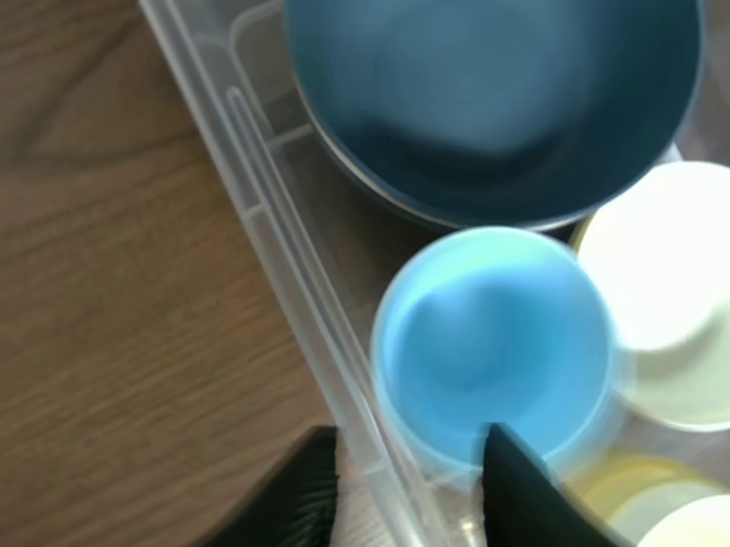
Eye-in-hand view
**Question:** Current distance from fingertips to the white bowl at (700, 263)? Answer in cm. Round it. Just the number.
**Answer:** 24

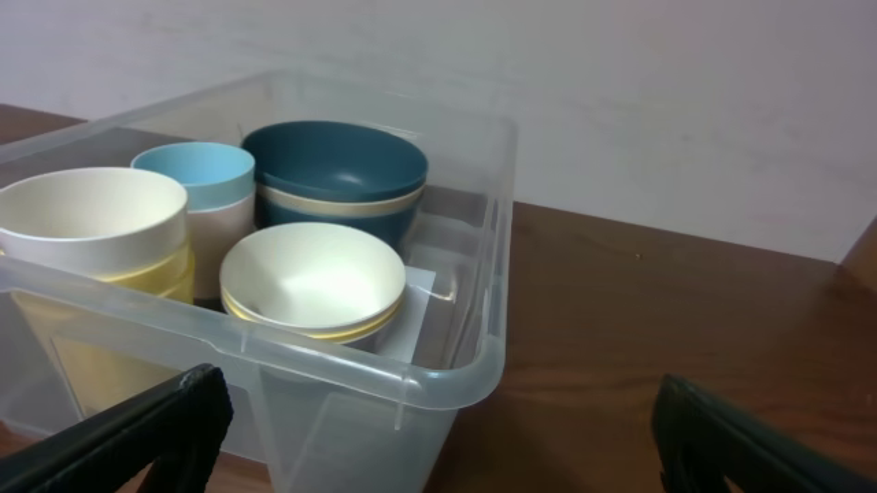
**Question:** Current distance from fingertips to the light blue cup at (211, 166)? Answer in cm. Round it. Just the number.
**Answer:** 30

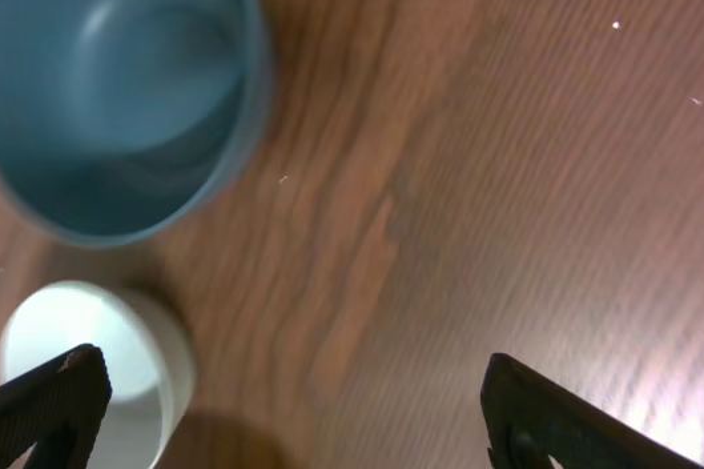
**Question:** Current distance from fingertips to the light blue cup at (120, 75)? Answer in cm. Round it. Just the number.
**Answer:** 23

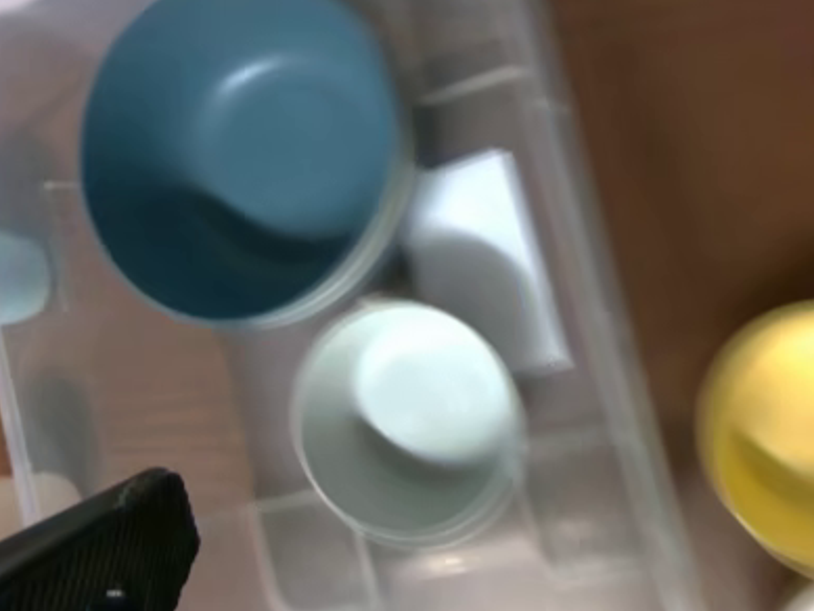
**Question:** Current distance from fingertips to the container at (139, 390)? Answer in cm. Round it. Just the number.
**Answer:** 43

